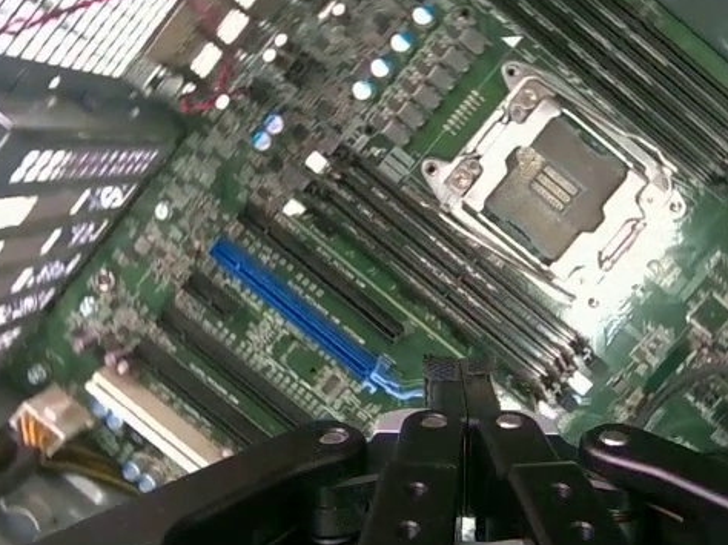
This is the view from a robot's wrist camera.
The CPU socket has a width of 9.7 centimetres.
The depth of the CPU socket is 26.9 centimetres.
